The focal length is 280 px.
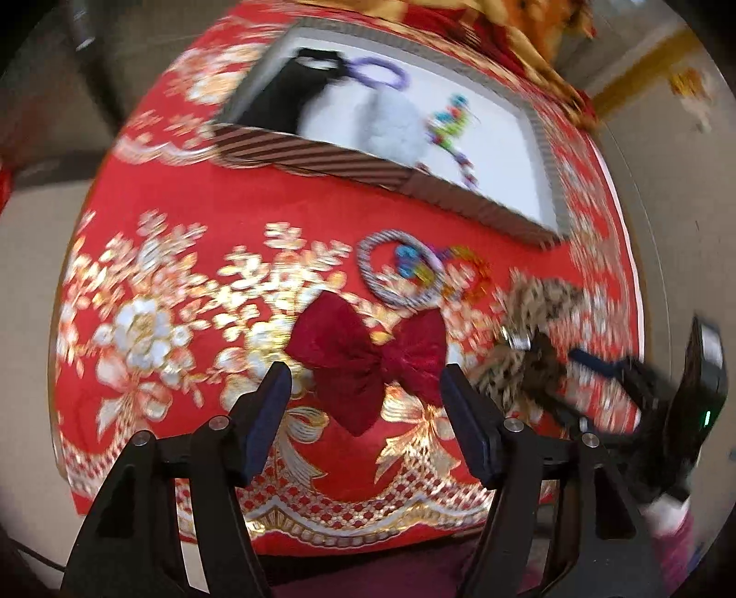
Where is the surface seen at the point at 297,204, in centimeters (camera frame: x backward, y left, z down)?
(-19.2, 4.8, -7.0)

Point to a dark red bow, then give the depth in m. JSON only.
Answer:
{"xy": [364, 364], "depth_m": 0.163}

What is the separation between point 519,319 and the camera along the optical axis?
0.212 meters

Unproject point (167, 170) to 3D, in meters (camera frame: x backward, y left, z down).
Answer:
(-0.167, 0.155, -0.103)

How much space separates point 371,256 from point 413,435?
5.16 inches

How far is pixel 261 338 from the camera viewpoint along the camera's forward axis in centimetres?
16.9

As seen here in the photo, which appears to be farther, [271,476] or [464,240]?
[464,240]

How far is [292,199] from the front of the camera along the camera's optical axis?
192mm

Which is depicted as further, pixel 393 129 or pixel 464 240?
pixel 464 240

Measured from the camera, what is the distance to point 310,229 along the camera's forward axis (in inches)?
7.52

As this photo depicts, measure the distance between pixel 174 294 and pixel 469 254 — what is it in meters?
0.223

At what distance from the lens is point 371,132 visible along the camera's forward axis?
186 millimetres

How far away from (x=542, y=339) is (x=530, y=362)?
0.028 metres

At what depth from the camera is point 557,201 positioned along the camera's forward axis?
0.796ft

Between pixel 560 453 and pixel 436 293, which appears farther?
pixel 436 293

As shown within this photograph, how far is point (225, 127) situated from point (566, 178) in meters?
0.436

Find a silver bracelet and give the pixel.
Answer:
[368,276]

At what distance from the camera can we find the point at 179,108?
0.175m

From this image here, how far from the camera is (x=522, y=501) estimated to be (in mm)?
46
